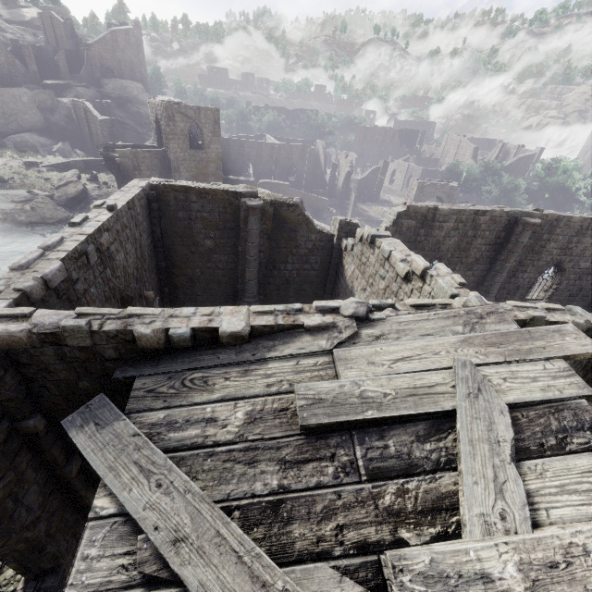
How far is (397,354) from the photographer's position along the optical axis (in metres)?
5.09

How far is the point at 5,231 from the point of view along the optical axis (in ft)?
90.3

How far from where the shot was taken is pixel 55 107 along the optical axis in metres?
49.0

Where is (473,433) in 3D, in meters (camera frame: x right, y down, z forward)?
(2.38, 1.84, 3.97)

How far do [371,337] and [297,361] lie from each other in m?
1.46

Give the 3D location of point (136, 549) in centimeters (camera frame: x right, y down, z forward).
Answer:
(-185, 294, 343)

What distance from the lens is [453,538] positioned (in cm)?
331

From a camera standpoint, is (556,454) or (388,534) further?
(556,454)

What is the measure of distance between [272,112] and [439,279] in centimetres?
8269

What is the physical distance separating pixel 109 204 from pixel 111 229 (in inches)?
34.2

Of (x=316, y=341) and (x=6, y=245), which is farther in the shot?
(x=6, y=245)

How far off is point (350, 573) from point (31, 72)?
75803 mm

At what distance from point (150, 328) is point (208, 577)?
346 centimetres

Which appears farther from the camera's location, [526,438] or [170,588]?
[526,438]

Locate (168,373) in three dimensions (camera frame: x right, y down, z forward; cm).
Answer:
(-224, 136, 521)

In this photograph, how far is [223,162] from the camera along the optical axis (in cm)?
4684

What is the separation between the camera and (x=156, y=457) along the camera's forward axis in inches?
158

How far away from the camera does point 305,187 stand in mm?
51969

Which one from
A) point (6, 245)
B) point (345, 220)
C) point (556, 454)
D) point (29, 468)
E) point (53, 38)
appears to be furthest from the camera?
point (53, 38)

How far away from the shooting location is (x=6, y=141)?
42.2 meters

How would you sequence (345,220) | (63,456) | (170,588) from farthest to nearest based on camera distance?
(345,220)
(63,456)
(170,588)

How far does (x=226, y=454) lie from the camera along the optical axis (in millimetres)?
4141

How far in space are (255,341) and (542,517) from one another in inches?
177
